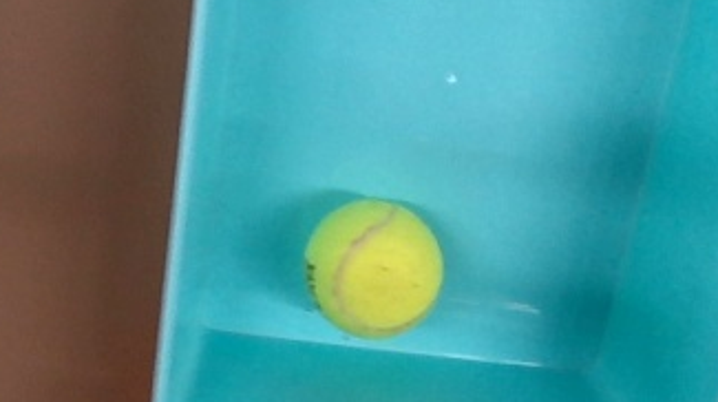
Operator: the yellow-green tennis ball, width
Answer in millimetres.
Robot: Roughly 64 millimeters
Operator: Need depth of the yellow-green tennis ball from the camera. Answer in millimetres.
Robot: Roughly 387 millimeters
